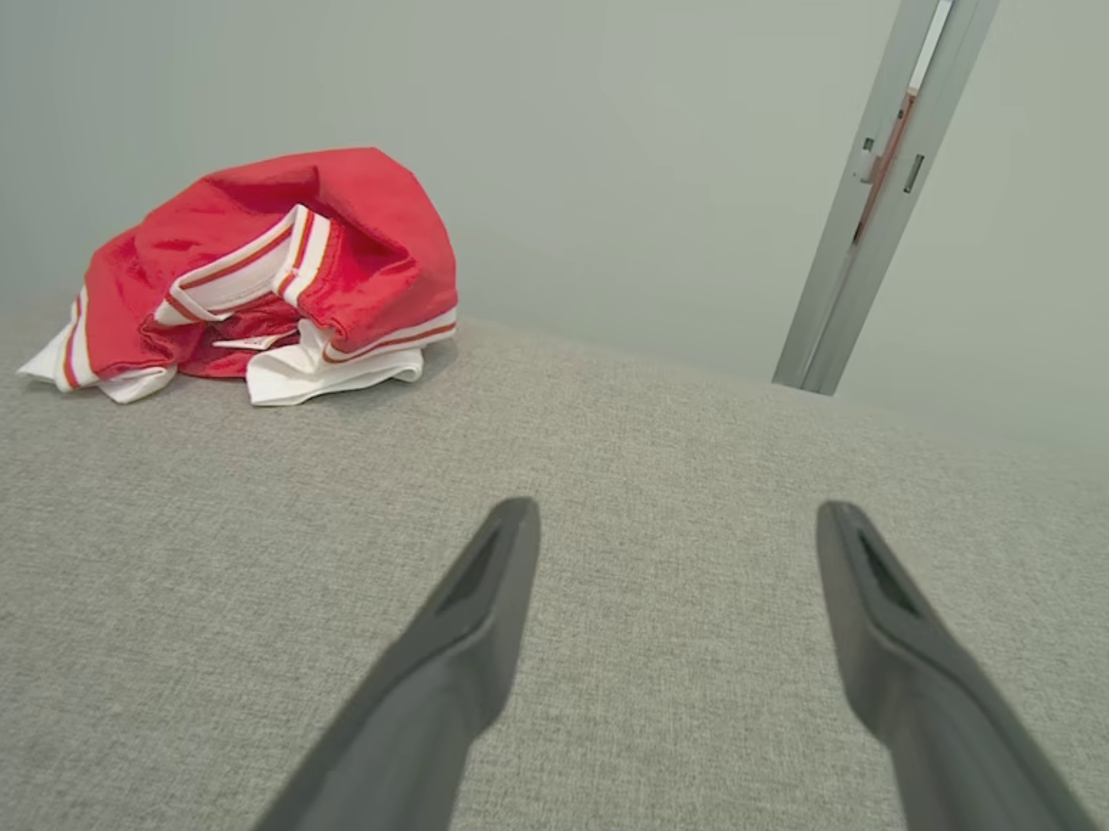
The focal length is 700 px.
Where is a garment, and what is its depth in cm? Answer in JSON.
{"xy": [277, 282], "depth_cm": 31.7}
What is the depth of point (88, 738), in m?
0.179
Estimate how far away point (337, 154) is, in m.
0.365
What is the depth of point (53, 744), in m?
0.176
